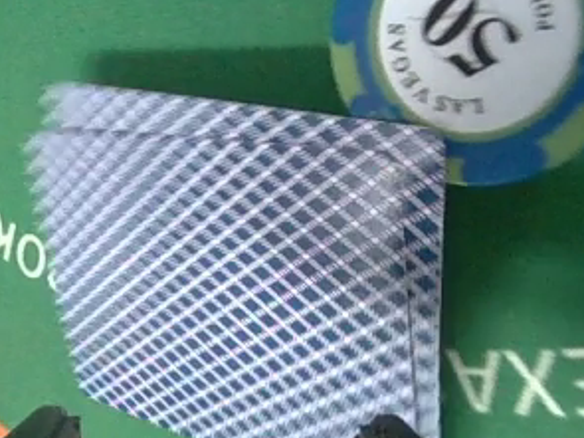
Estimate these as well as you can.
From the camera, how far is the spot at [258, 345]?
5.3 in
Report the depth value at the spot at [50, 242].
6.2 in
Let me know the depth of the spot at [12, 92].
6.7 in
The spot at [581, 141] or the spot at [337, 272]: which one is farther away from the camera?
the spot at [337, 272]
